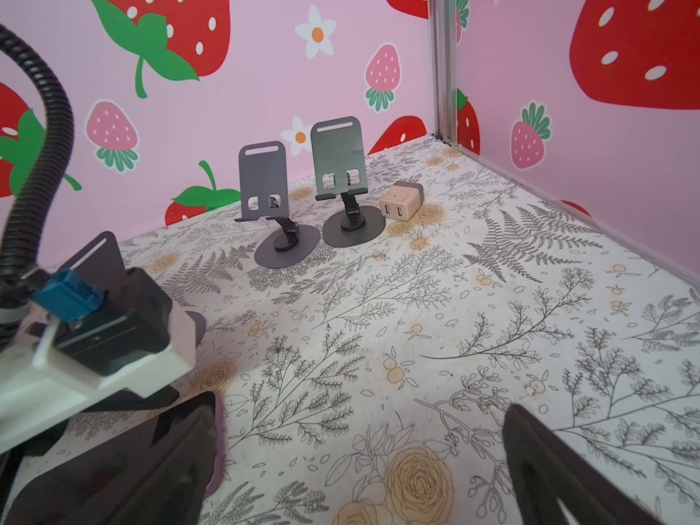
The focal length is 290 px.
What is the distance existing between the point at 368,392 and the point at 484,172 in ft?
1.069

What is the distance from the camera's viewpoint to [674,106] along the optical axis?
234mm

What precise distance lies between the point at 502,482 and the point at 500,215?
9.66 inches

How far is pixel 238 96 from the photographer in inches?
18.76

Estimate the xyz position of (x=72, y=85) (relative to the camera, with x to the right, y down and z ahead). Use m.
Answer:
(-0.391, -0.236, 0.424)

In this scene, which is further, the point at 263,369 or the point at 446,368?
the point at 263,369

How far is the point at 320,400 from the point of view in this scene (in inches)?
8.80

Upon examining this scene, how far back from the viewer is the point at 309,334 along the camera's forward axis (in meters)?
0.271

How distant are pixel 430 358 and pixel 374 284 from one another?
0.305ft

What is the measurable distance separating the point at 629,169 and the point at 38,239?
441 millimetres

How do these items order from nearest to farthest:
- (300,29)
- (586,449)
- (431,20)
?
(586,449), (300,29), (431,20)

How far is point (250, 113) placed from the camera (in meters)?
0.493

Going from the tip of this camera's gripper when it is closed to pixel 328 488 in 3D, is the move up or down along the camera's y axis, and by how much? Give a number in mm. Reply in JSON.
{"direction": "down", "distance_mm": 80}

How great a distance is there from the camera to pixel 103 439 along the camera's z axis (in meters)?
0.245

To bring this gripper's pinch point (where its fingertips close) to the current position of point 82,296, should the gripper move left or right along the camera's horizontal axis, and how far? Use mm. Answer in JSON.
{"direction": "left", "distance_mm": 111}

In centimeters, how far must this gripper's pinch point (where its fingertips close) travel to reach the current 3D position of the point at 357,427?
12.2

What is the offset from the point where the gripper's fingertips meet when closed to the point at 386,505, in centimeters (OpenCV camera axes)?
(1.9, 8.0, 7.4)

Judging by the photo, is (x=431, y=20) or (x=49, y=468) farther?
(x=431, y=20)

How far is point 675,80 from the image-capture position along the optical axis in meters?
0.228

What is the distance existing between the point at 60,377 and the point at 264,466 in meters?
0.129

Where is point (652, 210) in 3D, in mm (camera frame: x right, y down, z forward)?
(299, -49, 279)

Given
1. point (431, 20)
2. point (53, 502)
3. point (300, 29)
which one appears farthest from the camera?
point (431, 20)

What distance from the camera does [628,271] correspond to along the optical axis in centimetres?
23.7

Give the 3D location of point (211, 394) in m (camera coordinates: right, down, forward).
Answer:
(-0.113, 0.101, 0.248)

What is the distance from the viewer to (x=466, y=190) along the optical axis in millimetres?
380

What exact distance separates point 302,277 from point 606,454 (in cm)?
27.1

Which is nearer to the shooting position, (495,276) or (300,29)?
(495,276)
